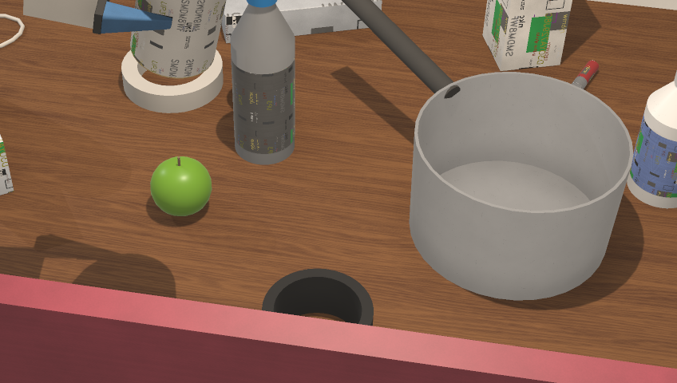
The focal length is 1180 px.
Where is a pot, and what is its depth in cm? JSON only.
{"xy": [510, 166], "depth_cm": 122.1}
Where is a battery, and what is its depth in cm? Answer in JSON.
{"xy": [586, 74], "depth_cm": 132.4}
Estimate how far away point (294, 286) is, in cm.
103.9
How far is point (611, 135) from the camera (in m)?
1.123
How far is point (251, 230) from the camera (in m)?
1.147
